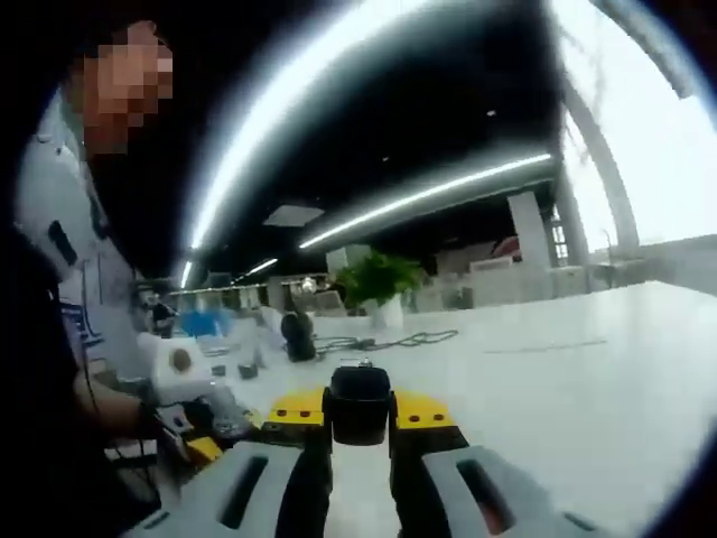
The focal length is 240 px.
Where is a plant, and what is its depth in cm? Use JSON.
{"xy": [379, 277], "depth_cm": 89.1}
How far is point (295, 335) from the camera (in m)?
0.603
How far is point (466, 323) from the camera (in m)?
0.752
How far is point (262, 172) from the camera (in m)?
2.612
